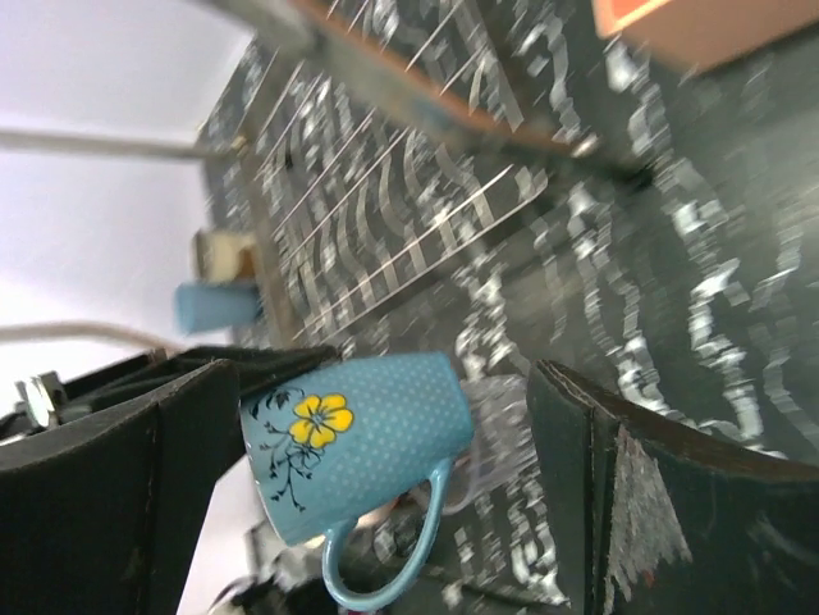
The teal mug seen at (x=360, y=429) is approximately 9.5 centimetres in width.
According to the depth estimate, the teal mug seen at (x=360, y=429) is 22.7 centimetres from the camera.
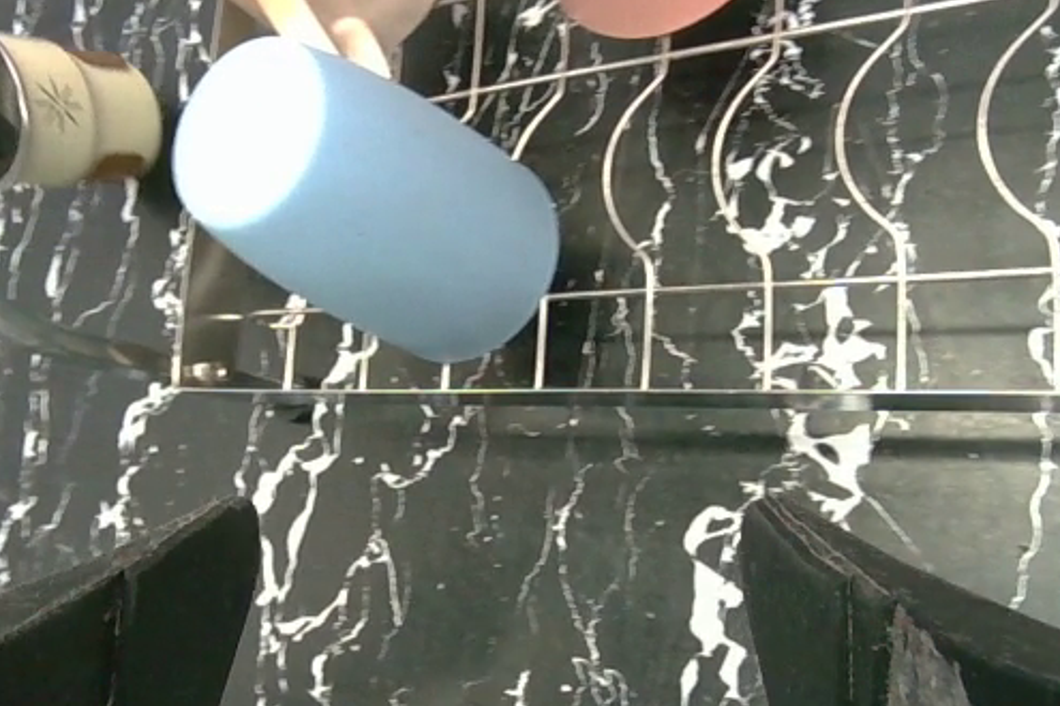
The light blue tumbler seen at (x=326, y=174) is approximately 6.4 centimetres in width.
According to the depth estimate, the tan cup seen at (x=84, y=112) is 43.5 centimetres from the camera.
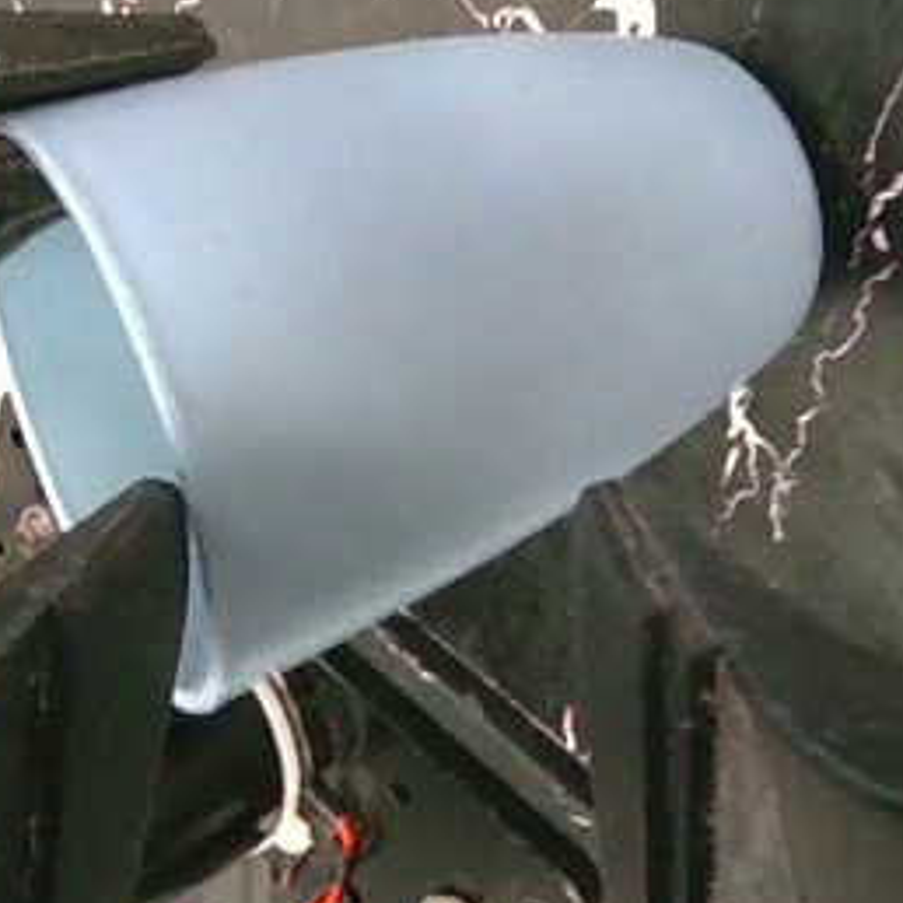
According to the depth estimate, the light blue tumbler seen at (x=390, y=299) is 15.4 centimetres from the camera.
